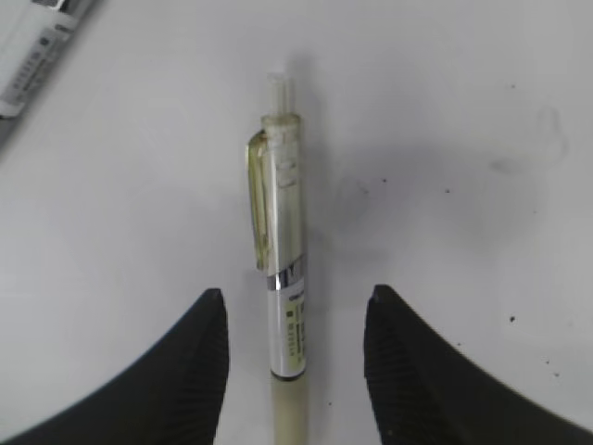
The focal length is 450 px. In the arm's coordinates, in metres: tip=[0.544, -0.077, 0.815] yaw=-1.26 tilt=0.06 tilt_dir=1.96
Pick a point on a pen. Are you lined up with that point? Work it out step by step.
Pen: pixel (274, 148)
Spot straight below the gripper: (296, 267)
Offset right in the picture ≈ -0.006 m
Offset up in the picture ≈ 0.036 m
Picture right, in the arm's axes = (cos(yaw), sin(yaw)) = (cos(-1.26), sin(-1.26)) = (0.306, -0.952)
Picture up, in the arm's axes = (-sin(yaw), cos(yaw)) = (0.952, 0.306)
Move = offset right × picture right + offset up × picture up = -0.006 × (0.306, -0.952) + 0.036 × (0.952, 0.306) = (0.032, 0.017) m
Goal = tip + move = (0.544, -0.077) + (0.032, 0.017) = (0.576, -0.060) m
Length of the move = √(0.032² + 0.017²) = 0.036 m
Lined up (within 0.02 m)? 0.036 ≥ 0.02, so no
